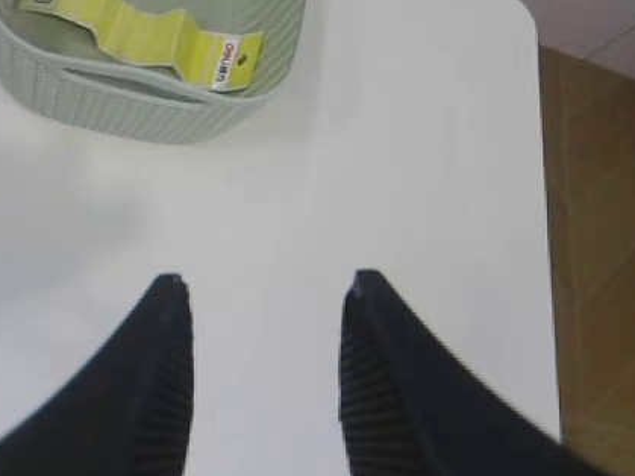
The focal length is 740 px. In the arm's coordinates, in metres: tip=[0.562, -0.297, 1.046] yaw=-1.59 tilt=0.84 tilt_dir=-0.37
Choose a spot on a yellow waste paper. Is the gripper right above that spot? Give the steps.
Yellow waste paper: pixel (140, 31)
Spot straight below the gripper: (56, 370)
Error right in the picture ≈ 0.034 m
Error up in the picture ≈ 0.191 m
Picture right, in the arm's axes = (cos(yaw), sin(yaw)) = (cos(-1.59), sin(-1.59)) = (-0.019, -1.000)
Picture up, in the arm's axes = (-sin(yaw), cos(yaw)) = (1.000, -0.019)
Move = error right * picture right + error up * picture up = 0.034 * (-0.019, -1.000) + 0.191 * (1.000, -0.019) = (0.190, -0.038) m
Target = tip + move = (0.562, -0.297) + (0.190, -0.038) = (0.752, -0.335) m
Length of the move = sqrt(0.190^2 + (-0.038)^2) = 0.194 m
Lined up (within 0.02 m)? 0.194 >= 0.02, so no
